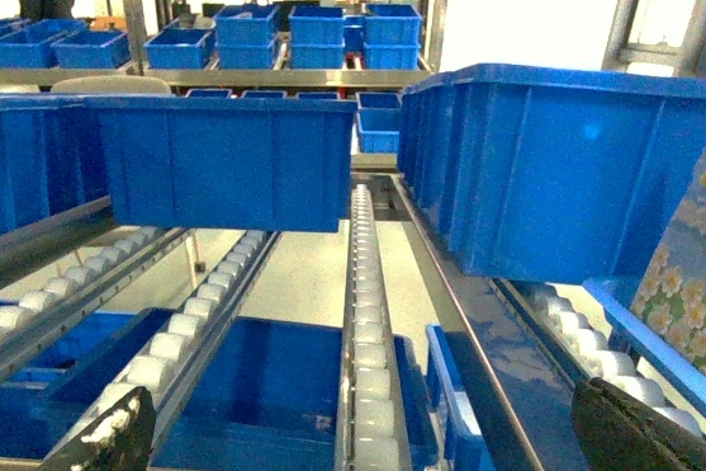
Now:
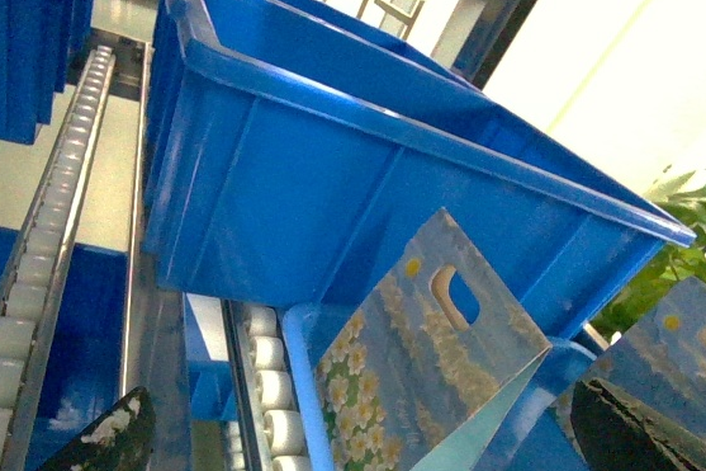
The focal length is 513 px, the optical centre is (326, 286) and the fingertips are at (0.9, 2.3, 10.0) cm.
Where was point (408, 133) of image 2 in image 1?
[668, 85]
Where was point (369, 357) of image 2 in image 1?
[685, 270]
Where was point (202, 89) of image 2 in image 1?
[485, 98]
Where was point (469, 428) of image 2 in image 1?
out of view
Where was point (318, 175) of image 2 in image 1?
[590, 146]
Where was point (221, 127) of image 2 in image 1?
[504, 121]
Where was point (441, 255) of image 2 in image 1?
out of view
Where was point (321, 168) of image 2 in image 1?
[592, 139]
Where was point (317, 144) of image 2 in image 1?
[585, 118]
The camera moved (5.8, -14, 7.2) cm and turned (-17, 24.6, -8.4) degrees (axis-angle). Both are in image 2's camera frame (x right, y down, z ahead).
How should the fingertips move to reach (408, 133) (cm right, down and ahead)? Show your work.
Same point in image 1: (668, 85)
Lens distortion: small
Without the rotation = (668, 85) rotated by (17, -24.6, 8.4) degrees = (468, -21)
Shift in y = -21 - 133 = -154 px
Pixels from centre = -21 - 286 = -307 px
Depth = (focal length * move down - pixels from centre * move ahead) / shift = (513 * (-14) - (-307) * 7.2) / (-154) = (-7182 - (-2210.4)) / (-154) = -4971.6 / (-154) = 32.3 cm
Right of the camera = (x - centre x) * depth / focal length = (408 - 326) * 32.3 / 513 = 5.2 cm
Down from the camera = (y - centre y) * depth / focal length = (133 - 286) * 32.3 / 513 = -9.6 cm
From the fingertips = (right, down, depth) - fingertips = (5.2, -9.6, 32.3) - (0.9, 2.3, 10.0) = (4.3, -11.9, 22.3) cm
Would closing now pinch that exact spot? no
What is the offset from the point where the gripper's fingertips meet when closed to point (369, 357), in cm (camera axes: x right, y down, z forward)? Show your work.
Same point in image 1: (685, 270)
Lens distortion: small
Without the rotation = (685, 270) rotated by (17, -24.6, 8.4) degrees = (436, 158)
Shift in y = 158 - 357 = -199 px
Pixels from centre = 158 - 286 = -128 px
Depth = (focal length * move down - pixels from centre * move ahead) / shift = (513 * (-14) - (-128) * 7.2) / (-199) = (-7182 - (-921.6)) / (-199) = -6260.4 / (-199) = 31.5 cm
Right of the camera = (x - centre x) * depth / focal length = (369 - 326) * 31.5 / 513 = 2.6 cm
Down from the camera = (y - centre y) * depth / focal length = (357 - 286) * 31.5 / 513 = 4.4 cm
From the fingertips = (right, down, depth) - fingertips = (2.6, 4.4, 31.5) - (0.9, 2.3, 10.0) = (1.7, 2.1, 21.5) cm
Would closing now pinch that exact spot? no
